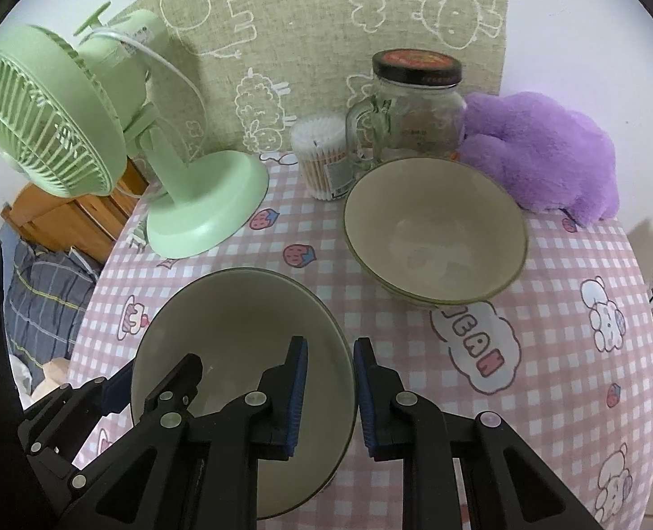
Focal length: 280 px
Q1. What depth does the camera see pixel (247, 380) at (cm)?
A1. Roughly 15.0 centimeters.

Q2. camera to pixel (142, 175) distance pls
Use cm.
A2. Roughly 40.8 centimeters.

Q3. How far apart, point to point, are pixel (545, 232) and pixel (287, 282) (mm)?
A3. Roughly 265 millimeters.

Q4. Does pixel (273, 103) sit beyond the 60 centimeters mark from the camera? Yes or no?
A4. No.

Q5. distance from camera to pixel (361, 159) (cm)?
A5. Roughly 24.0 centimeters.

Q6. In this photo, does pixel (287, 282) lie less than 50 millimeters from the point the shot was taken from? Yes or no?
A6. No.

